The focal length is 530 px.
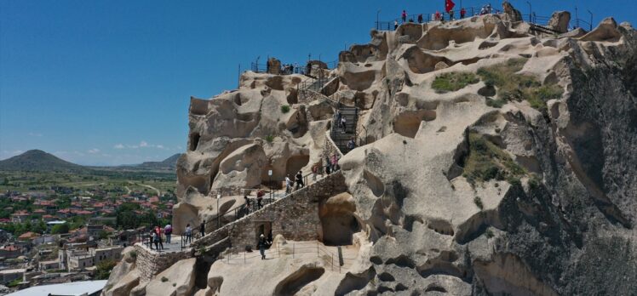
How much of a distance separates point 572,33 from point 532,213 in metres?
15.2

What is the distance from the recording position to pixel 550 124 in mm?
20281

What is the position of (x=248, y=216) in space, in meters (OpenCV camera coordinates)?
(-3.01, 2.93, 22.48)

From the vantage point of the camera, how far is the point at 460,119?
20.1 m

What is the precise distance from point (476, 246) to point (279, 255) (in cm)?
761

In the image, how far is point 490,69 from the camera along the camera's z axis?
22.4 metres

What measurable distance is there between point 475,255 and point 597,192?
7170 mm

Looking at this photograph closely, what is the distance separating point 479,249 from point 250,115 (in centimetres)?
1997

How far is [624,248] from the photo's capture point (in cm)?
1945

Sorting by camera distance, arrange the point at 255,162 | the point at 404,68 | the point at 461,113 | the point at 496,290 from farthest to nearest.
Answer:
the point at 255,162
the point at 404,68
the point at 461,113
the point at 496,290

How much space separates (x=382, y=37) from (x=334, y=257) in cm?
2084

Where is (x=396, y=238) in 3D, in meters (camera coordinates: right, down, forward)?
(2.61, 3.03, 17.56)

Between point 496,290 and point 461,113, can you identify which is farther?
point 461,113

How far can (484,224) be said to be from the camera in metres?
16.9

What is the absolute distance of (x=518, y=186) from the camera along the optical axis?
1767 cm

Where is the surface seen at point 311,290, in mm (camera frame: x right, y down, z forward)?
(-255, 5024, 18500)

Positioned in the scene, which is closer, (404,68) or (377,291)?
(377,291)

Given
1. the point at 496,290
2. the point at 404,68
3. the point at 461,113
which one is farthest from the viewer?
the point at 404,68

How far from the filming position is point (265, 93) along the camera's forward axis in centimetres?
3522

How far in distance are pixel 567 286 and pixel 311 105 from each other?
64.2 feet

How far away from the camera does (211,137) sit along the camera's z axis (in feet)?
105

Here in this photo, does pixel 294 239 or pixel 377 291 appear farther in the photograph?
pixel 294 239

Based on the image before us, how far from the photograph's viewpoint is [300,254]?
803 inches
